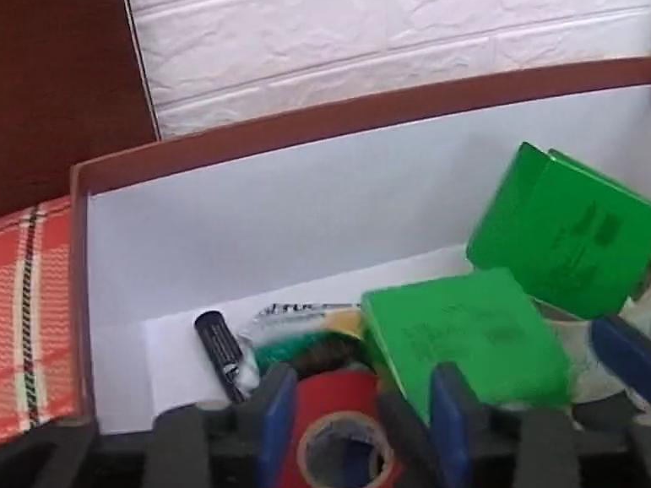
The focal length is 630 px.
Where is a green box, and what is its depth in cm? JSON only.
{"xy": [474, 320], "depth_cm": 21.9}
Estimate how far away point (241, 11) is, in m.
0.406
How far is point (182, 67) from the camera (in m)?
0.413
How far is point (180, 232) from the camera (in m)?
0.265
